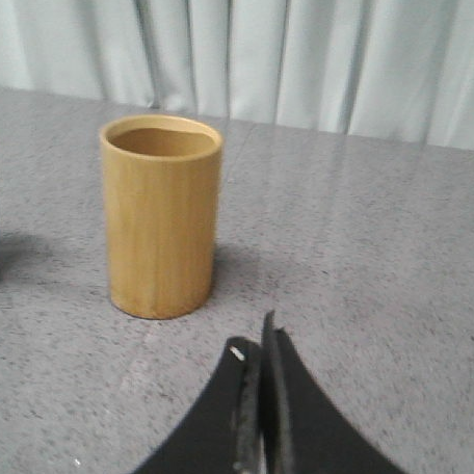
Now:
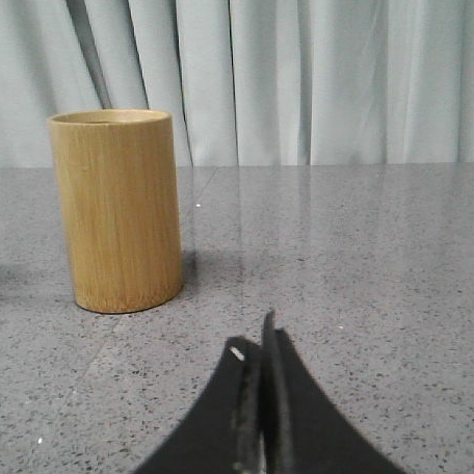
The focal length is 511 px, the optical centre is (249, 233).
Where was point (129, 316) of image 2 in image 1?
[159, 324]
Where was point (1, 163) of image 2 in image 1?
[36, 86]
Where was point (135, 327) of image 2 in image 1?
[164, 339]
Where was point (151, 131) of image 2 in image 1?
[201, 165]
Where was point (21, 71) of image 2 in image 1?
out of view
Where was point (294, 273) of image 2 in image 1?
[317, 291]
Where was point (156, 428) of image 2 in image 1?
hidden
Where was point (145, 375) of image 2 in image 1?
[171, 401]
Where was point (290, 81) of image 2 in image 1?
[343, 45]
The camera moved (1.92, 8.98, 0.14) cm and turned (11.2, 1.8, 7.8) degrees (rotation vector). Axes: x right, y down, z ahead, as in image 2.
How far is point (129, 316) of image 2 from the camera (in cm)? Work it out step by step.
In image 1: (159, 324)
Lens distortion: small
With the camera's turn undone = (159, 324) rotated by (-11.2, -1.8, -7.8) degrees = (158, 446)
Disparity in y = 446 - 316 = 130 px
Pixels from centre = 446 - 233 = 213 px
Depth = (focal length · move down - pixels from centre · move ahead) / disparity = (511 · 8.98 - 213 · 0.14) / 130 = (4588.78 - 29.82) / 130 = 4558.96 / 130 = 35.1 cm
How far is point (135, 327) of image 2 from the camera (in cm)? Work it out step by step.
In image 1: (164, 339)
Lens distortion: small
With the camera's turn undone = (164, 339) rotated by (-11.2, -1.8, -7.8) degrees = (165, 463)
Disparity in y = 463 - 327 = 136 px
Pixels from centre = 463 - 233 = 230 px
Depth = (focal length · move down - pixels from centre · move ahead) / disparity = (511 · 8.98 - 230 · 0.14) / 136 = (4588.78 - 32.2) / 136 = 4556.58 / 136 = 33.5 cm
